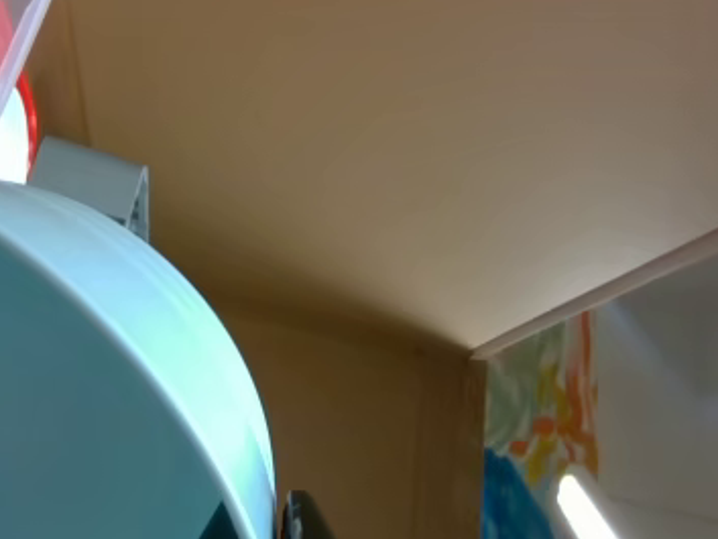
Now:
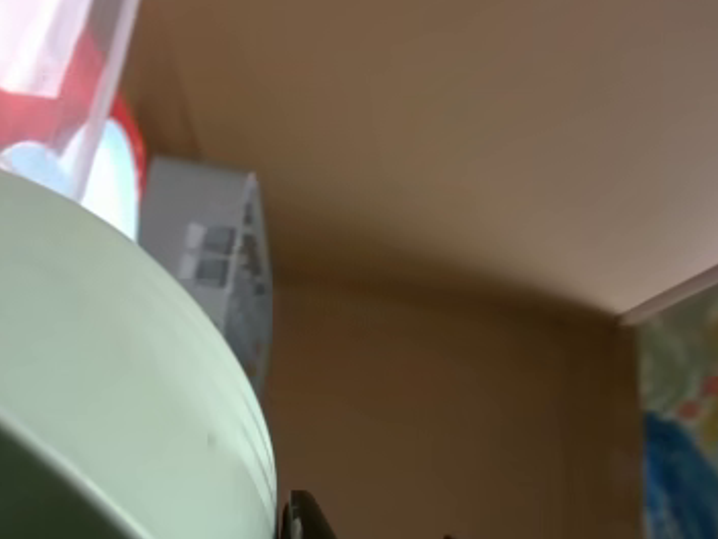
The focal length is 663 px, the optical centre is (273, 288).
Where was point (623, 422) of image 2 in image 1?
[467, 449]
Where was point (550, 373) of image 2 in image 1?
[406, 400]
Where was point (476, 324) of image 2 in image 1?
[343, 349]
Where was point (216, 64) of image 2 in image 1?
[120, 52]
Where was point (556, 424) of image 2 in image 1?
[408, 449]
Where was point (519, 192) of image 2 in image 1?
[397, 220]
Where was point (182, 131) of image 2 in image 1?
[74, 117]
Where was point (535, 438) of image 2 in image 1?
[389, 461]
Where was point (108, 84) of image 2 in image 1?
[41, 10]
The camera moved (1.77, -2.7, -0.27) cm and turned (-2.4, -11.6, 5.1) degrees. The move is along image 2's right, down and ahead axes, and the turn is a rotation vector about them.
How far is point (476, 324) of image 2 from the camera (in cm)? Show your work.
Same point in image 1: (343, 349)
Lens distortion: small
Corrected for the turn = (343, 349) rotated by (2.4, 11.6, -5.1) degrees = (487, 310)
Disparity in y = 310 - 324 = -14 px
Pixels from centre = 310 - 288 = 22 px
Depth = (focal length * move down - pixels from centre * move ahead) / disparity = (663 * (-2.7) - 22 * (-0.27)) / (-14) = (-1790.1 - (-5.94)) / (-14) = -1784.16 / (-14) = 127.4 cm
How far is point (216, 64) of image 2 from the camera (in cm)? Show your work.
Same point in image 1: (120, 52)
Lens distortion: small
Corrected for the turn = (120, 52) rotated by (2.4, 11.6, -5.1) degrees = (234, 36)
Disparity in y = 36 - 64 = -28 px
Pixels from centre = 36 - 288 = -252 px
Depth = (focal length * move down - pixels from centre * move ahead) / disparity = (663 * (-2.7) - (-252) * (-0.27)) / (-28) = (-1790.1 - 68.04) / (-28) = -1858.14 / (-28) = 66.4 cm
